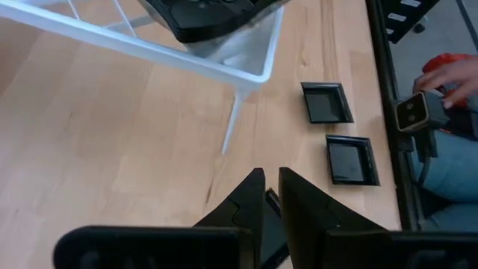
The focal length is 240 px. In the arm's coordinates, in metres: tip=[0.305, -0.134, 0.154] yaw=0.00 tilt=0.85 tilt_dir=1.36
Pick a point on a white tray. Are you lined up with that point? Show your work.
White tray: pixel (223, 69)
Going straight down, the gripper lands at: (214, 224)
Error right in the image ~ -0.020 m (measured in the arm's xy plane; from this camera angle, the point appears right of the landing spot)
Error up in the image ~ 0.065 m
Image right, in the arm's axes = (cos(yaw), sin(yaw)) = (cos(0.00), sin(0.00)) = (1.000, 0.000)
Image up, in the arm's axes = (-sin(yaw), cos(yaw)) = (0.000, 1.000)
Move = error right * image right + error up * image up = -0.020 * (1.000, 0.000) + 0.065 * (0.000, 1.000) = (-0.020, 0.065) m
New position = tip + move = (0.305, -0.134) + (-0.020, 0.065) = (0.285, -0.069) m
Length of the move = sqrt((-0.020)**2 + 0.065**2) = 0.068 m
Lined up (within 0.02 m)? 0.068 >= 0.02, so no
